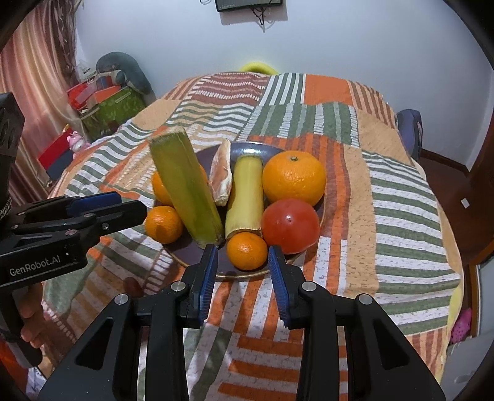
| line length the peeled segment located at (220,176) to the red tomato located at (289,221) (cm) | 8.7 |
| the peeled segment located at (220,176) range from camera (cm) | 19.2 |
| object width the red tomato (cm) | 4.8 |
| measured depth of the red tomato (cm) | 14.3 |
